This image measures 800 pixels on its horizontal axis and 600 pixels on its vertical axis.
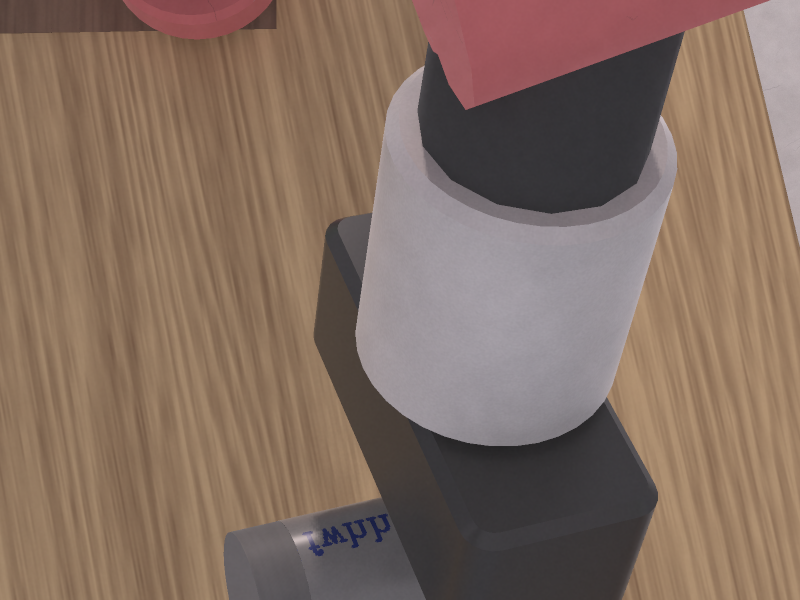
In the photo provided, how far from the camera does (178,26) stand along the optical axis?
956mm

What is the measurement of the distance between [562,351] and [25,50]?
60.3 cm

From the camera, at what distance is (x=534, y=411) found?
46.3cm

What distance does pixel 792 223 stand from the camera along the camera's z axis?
3.187ft

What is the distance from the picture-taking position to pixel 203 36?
38.32 inches

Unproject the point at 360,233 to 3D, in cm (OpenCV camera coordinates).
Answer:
(-1.1, -1.9, 52.3)

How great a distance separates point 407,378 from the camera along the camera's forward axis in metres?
0.465

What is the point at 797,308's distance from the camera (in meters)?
0.964

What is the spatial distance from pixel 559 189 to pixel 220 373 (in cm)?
56.2

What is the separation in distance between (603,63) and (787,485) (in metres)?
0.601

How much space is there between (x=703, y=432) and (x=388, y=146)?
0.555 m

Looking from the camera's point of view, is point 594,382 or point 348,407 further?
point 348,407

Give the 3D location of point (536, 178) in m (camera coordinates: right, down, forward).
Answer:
(0.031, -0.027, 0.414)

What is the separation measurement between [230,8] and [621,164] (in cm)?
56.1

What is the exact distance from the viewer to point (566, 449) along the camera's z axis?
0.477 meters

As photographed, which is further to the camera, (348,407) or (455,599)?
(348,407)

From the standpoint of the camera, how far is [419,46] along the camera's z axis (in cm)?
98.3

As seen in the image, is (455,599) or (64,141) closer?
(455,599)

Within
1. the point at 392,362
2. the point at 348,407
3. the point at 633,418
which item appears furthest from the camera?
the point at 633,418

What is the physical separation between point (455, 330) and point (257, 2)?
547mm

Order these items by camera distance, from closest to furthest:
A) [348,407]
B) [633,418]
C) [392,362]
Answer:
[392,362] < [348,407] < [633,418]

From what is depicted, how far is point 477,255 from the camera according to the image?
42.4cm

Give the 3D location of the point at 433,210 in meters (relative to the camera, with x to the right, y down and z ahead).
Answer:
(0.008, -0.021, 0.423)
